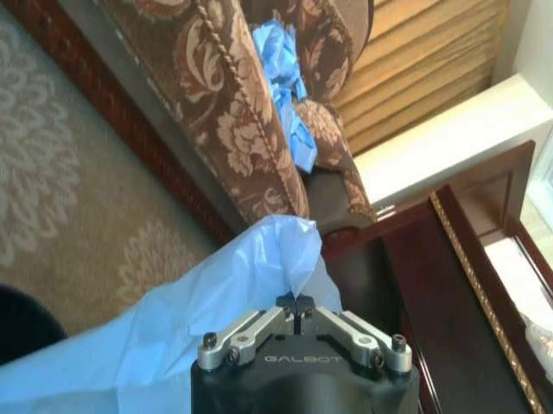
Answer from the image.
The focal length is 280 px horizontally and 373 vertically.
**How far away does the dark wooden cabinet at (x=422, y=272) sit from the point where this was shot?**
Maybe 23.4 inches.

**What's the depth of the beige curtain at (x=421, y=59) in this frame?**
Somewhere near 111.7 inches.

